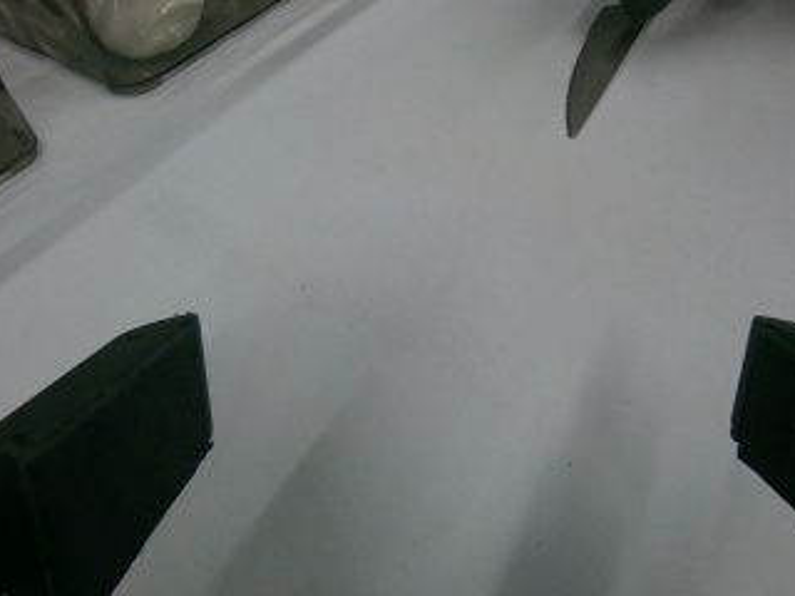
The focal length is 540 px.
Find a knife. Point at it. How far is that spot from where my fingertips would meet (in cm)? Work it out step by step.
Where the fingertips would meet: pixel (468, 334), depth: about 11.4 cm
Knife: pixel (607, 55), depth: about 22.4 cm
Ahead = object depth - fingertip depth = 22.4 - 11.4 = 11.0 cm
Right of the fingertips: about 6.8 cm
Down from the fingertips: about -10.9 cm
Distance = sqrt(ahead^2 + right^2 + down^2) = sqrt(11.0^2 + 6.8^2 + (-10.9)^2) = 16.9 cm
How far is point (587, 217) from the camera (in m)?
0.173
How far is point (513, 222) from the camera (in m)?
0.169
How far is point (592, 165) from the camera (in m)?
0.187
